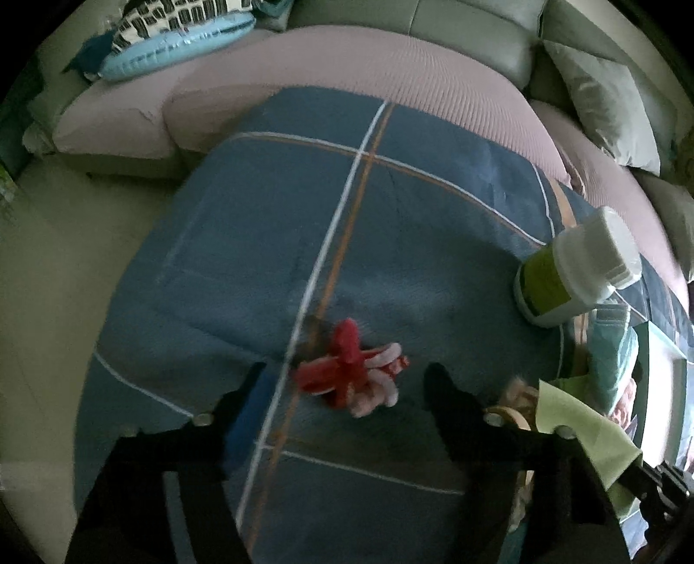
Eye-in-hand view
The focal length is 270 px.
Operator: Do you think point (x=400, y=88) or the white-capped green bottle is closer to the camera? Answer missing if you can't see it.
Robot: white-capped green bottle
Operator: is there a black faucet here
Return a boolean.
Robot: false
